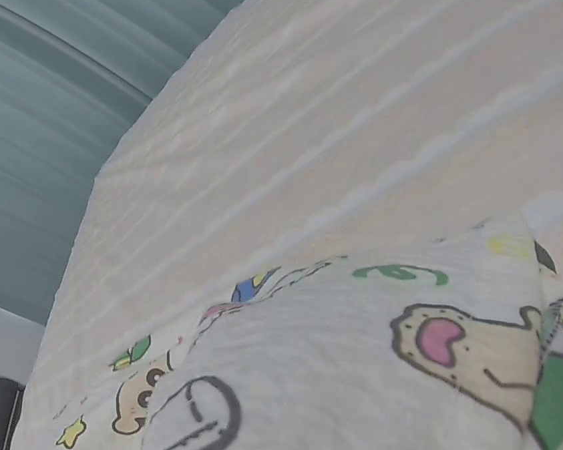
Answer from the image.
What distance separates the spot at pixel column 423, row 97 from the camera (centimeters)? around 24.9 cm
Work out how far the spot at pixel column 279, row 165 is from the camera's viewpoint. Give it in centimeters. around 32.7 cm
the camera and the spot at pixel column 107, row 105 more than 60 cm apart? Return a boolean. true
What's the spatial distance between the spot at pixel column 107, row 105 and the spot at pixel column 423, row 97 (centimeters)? around 134.2 cm
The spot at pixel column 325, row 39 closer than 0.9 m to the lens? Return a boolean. true
